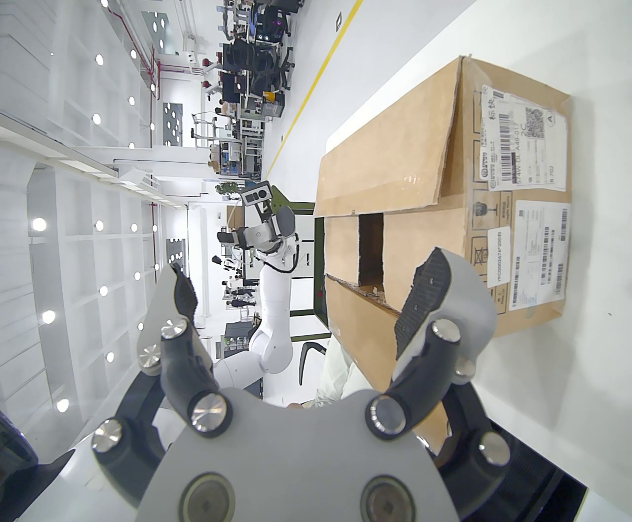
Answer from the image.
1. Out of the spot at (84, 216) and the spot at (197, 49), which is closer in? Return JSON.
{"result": "spot at (84, 216)"}
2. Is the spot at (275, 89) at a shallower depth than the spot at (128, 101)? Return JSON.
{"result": true}
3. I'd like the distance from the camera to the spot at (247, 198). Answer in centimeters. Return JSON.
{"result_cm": 51}
